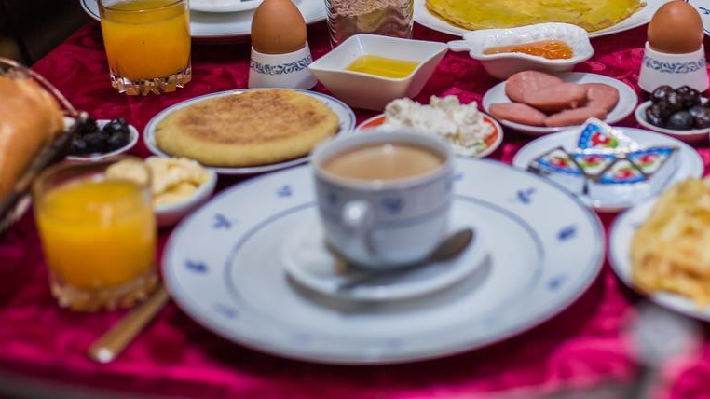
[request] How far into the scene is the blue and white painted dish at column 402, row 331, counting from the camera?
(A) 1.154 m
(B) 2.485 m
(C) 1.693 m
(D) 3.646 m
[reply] (A) 1.154 m
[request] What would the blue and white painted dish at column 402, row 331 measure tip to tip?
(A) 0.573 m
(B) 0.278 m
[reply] (B) 0.278 m
